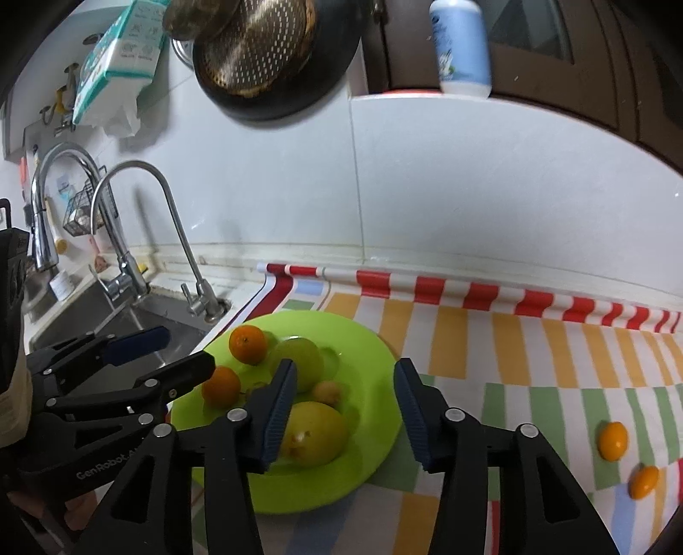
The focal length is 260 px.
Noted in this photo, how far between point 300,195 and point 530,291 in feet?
1.021

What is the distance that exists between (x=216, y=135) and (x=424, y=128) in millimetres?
283

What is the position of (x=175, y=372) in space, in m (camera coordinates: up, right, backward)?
(-0.041, -0.090, -0.114)

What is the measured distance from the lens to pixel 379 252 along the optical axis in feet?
1.087

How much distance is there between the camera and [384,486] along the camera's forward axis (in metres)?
0.155

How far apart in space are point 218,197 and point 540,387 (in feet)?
1.613

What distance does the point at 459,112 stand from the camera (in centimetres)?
20.0

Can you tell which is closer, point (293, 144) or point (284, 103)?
point (284, 103)

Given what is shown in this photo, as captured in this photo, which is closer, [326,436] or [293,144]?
[326,436]

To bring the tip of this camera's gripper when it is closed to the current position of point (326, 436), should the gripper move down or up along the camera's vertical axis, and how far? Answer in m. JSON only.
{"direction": "down", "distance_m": 0.056}

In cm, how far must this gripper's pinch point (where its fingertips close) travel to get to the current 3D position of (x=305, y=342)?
10.0

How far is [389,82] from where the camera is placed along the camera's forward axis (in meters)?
0.252

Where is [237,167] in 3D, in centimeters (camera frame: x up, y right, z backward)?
(17.9, -15.2, -31.9)

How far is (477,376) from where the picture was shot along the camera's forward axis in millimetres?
224

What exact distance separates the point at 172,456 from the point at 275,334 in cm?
23.6

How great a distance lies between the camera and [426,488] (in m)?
0.148

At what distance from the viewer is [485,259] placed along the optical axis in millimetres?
285

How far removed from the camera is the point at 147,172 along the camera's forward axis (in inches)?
14.75

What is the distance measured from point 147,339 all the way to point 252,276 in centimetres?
27.0

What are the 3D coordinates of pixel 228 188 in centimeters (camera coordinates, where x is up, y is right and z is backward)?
(16.0, -17.7, -34.5)

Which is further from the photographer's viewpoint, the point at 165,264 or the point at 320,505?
the point at 165,264

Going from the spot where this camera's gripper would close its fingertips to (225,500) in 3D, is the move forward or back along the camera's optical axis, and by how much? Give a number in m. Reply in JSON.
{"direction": "back", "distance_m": 0.088}

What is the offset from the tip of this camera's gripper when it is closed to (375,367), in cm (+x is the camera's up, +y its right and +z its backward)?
(-3.0, 2.6, -10.2)

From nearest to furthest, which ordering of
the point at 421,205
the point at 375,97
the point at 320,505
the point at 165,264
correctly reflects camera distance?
the point at 320,505 < the point at 375,97 < the point at 421,205 < the point at 165,264

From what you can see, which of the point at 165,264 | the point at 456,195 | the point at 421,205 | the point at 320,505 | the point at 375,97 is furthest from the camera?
the point at 165,264

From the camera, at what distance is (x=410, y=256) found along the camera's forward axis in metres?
0.318

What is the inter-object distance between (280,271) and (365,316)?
0.469 ft
